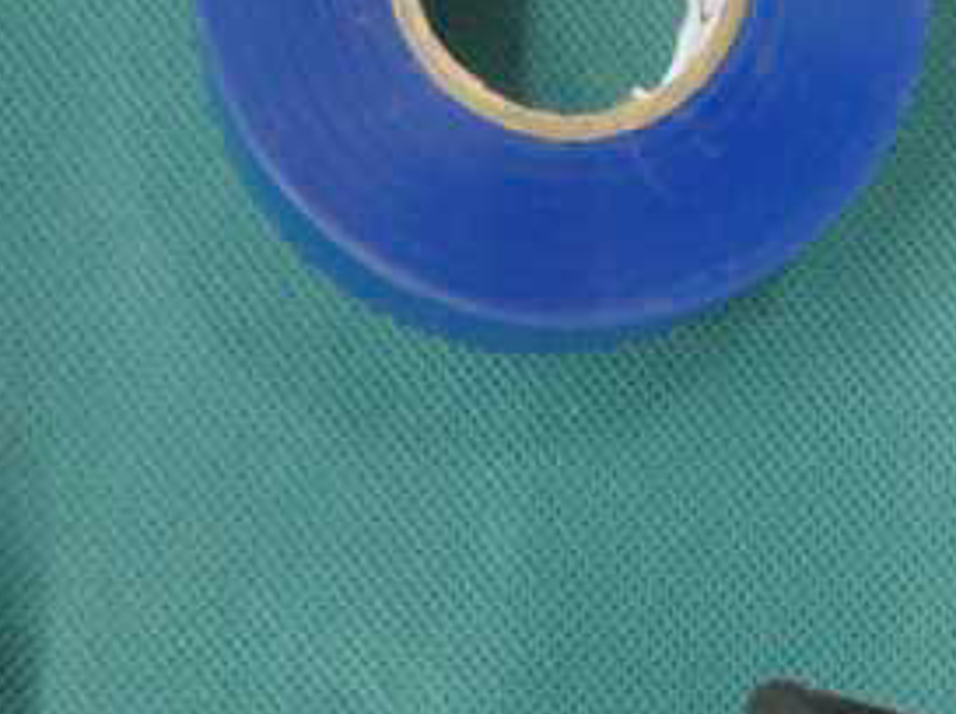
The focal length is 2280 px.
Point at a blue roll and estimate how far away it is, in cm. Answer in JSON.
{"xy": [506, 222], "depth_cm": 22.4}
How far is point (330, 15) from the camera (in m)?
0.223
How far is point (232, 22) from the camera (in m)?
0.222
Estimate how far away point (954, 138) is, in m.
0.246
